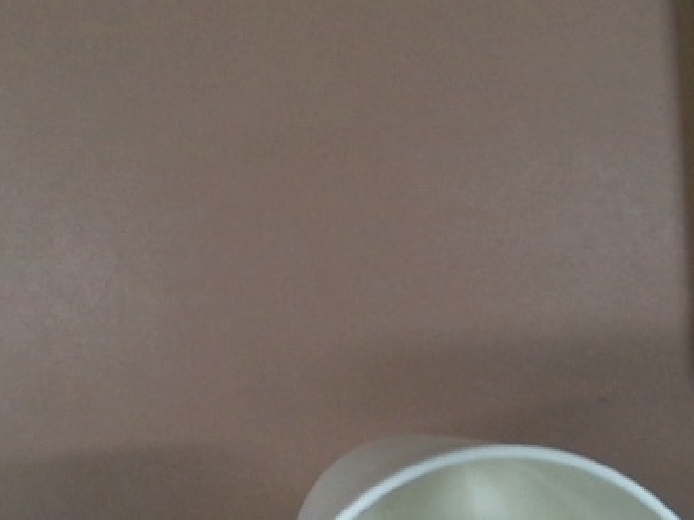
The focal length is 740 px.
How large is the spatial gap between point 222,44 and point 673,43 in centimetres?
19.3

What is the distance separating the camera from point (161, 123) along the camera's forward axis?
0.999ft

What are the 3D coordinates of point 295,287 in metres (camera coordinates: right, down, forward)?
(-0.021, 0.012, 0.304)

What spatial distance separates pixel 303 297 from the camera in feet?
1.00

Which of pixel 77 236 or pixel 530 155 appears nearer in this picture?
pixel 77 236

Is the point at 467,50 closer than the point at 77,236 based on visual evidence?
No

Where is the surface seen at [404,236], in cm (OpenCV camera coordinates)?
(2.4, -0.9, 31.1)

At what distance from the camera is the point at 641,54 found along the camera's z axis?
1.077 ft

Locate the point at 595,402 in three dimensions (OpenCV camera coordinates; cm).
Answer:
(10.6, 6.1, 31.3)

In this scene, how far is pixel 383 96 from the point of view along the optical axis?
315mm

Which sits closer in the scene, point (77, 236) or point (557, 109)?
point (77, 236)

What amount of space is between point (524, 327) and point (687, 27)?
0.15m

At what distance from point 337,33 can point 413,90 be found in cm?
3.9

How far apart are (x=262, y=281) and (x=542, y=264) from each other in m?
0.12

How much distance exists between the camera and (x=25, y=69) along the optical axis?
0.30 m

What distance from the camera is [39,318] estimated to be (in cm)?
29.3

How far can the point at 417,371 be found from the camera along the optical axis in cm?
30.7

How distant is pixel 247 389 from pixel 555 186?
15.5 centimetres

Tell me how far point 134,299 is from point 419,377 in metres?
0.12

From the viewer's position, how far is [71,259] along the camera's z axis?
29.6 centimetres

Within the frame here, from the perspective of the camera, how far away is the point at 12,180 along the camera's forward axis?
29.7cm
